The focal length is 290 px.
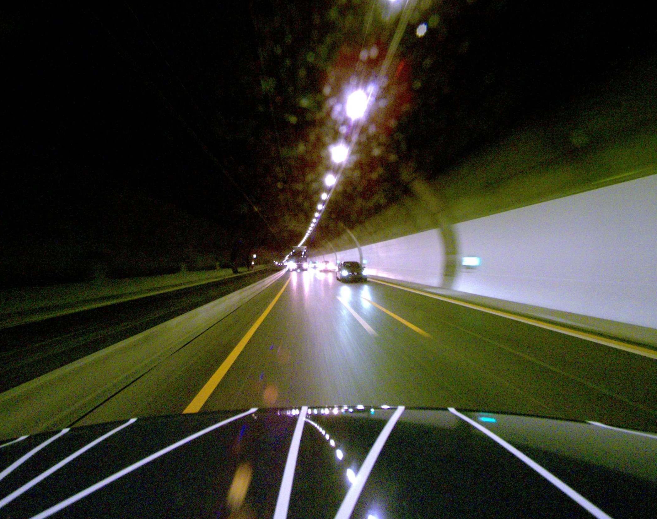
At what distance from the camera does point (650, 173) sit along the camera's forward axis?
5.99m

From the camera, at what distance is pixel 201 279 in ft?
84.1

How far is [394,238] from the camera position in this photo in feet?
70.9

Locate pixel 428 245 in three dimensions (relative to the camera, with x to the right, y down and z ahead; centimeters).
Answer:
(552, -77, 1645)

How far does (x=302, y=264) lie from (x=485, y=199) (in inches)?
1473

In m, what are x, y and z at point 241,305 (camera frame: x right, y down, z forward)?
(-3.01, 1.56, 9.59)

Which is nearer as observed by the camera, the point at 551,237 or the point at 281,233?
the point at 551,237

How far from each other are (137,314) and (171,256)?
12.4 metres

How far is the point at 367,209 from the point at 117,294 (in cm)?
1725

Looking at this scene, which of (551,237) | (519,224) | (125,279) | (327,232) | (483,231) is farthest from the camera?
(327,232)

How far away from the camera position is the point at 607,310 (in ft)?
23.0

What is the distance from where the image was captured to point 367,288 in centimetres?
1654

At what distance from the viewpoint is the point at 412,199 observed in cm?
1541

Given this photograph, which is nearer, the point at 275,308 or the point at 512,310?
the point at 512,310

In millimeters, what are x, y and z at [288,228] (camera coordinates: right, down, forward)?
(-8328, -6235, 57366)

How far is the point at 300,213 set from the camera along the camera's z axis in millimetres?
38810

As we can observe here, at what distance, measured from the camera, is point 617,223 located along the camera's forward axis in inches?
270

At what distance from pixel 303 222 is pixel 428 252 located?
3267 centimetres

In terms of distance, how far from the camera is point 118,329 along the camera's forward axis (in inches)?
282

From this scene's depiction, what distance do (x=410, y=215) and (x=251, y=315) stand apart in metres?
11.6

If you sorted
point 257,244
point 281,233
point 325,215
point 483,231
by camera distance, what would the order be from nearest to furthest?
point 483,231
point 325,215
point 257,244
point 281,233

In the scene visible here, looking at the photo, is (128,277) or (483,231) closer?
(483,231)

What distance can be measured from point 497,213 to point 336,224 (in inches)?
1022
